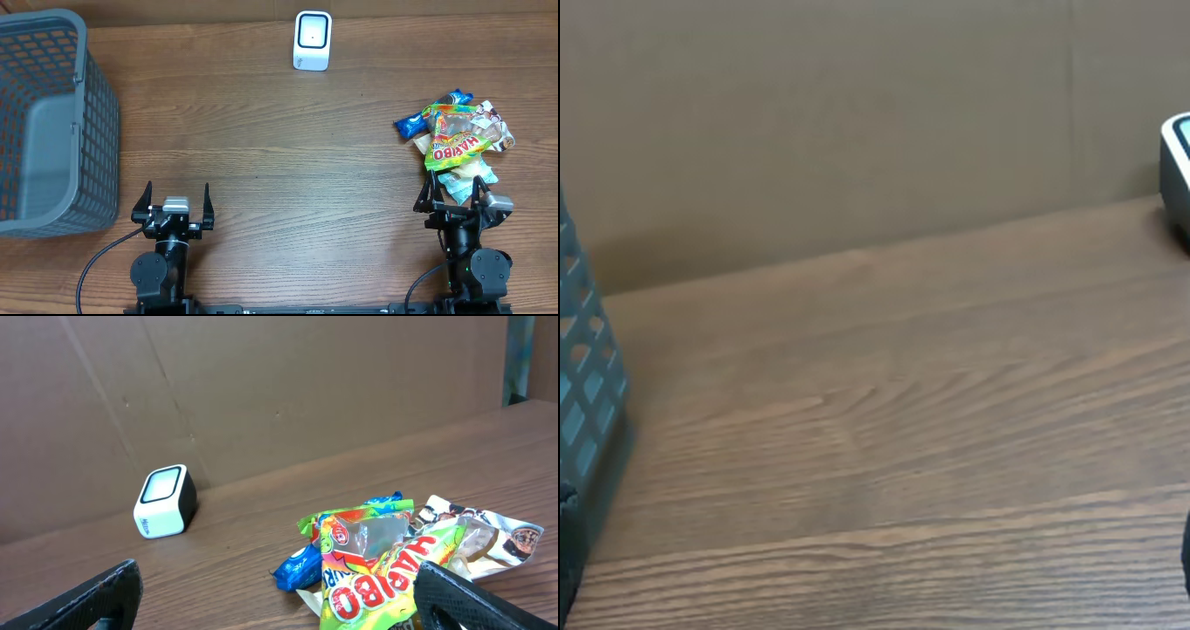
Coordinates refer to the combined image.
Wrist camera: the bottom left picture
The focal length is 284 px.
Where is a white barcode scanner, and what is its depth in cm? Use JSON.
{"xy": [164, 500], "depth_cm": 50.2}
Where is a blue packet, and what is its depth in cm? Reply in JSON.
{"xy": [299, 567], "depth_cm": 30.4}
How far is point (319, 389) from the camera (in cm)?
58.0
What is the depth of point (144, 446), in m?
0.618
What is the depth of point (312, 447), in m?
0.631
